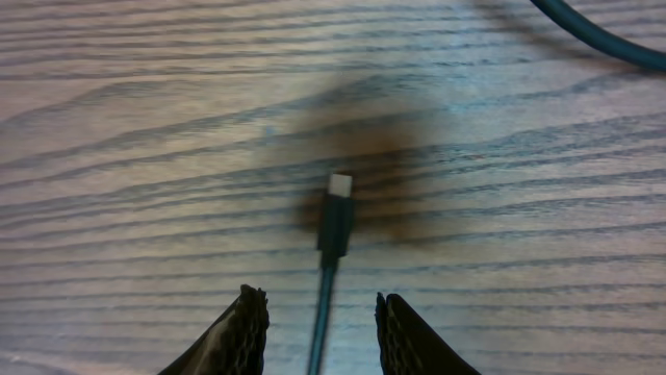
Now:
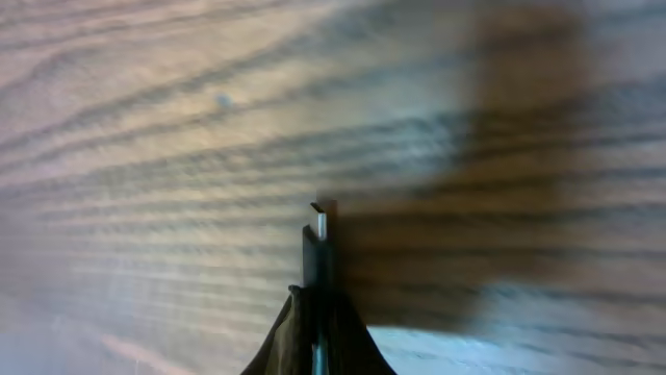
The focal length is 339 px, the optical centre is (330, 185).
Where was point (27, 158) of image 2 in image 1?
[38, 178]
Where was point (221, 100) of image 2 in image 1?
[268, 131]
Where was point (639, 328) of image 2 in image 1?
[551, 281]
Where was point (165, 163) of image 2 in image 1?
[205, 180]
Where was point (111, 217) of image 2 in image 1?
[130, 232]
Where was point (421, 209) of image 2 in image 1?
[418, 210]
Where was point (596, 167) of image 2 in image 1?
[521, 179]
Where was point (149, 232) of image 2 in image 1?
[172, 245]
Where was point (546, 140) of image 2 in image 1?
[493, 163]
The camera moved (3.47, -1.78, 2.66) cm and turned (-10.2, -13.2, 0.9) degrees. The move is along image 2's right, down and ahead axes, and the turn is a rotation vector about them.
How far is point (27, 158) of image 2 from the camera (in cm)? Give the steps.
In image 1: (38, 178)
Lens distortion: small
Without the rotation = (38, 178) rotated by (10.2, 13.2, -0.9) degrees = (149, 126)
Disparity in x = 149 - 27 = 122 px
Pixels from centre = 149 - 330 = -181 px
Depth = (focal length · move right - pixels from centre · move ahead) / disparity = (339 · 3.47 - (-181) · 2.66) / 122 = (1176.33 - (-481.46)) / 122 = 1657.79 / 122 = 13.6 cm
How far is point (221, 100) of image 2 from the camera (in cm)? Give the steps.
In image 1: (268, 131)
Lens distortion: small
Without the rotation = (268, 131) rotated by (10.2, 13.2, -0.9) degrees = (345, 68)
Disparity in x = 345 - 221 = 124 px
Pixels from centre = 345 - 330 = 15 px
Depth = (focal length · move right - pixels from centre · move ahead) / disparity = (339 · 3.47 - 15 · 2.66) / 124 = (1176.33 - 39.9) / 124 = 1136.43 / 124 = 9.2 cm
